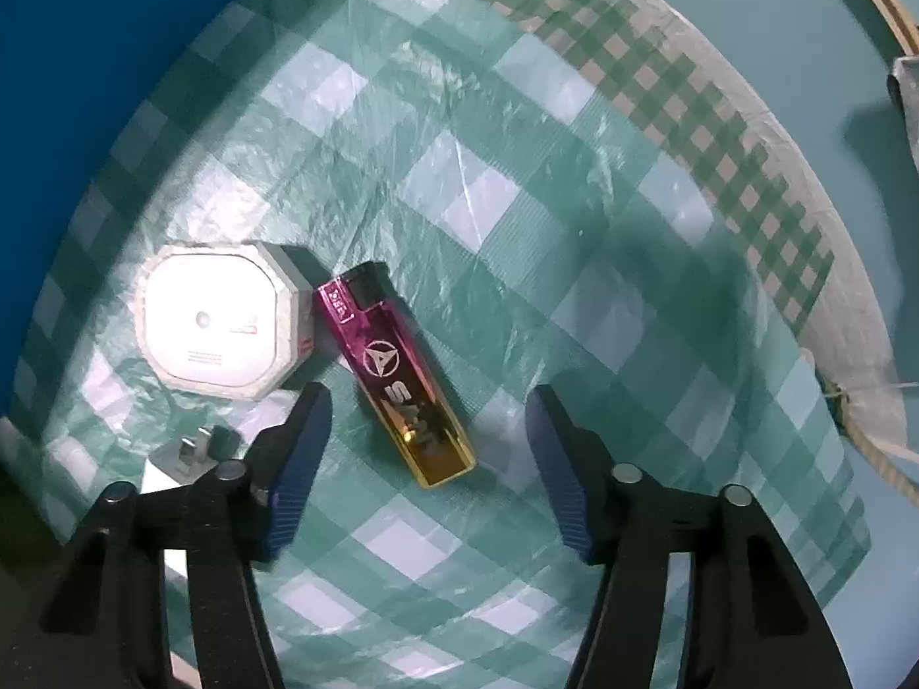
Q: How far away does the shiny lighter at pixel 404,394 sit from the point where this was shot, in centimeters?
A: 12.7
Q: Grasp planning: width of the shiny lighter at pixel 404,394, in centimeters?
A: 2.2
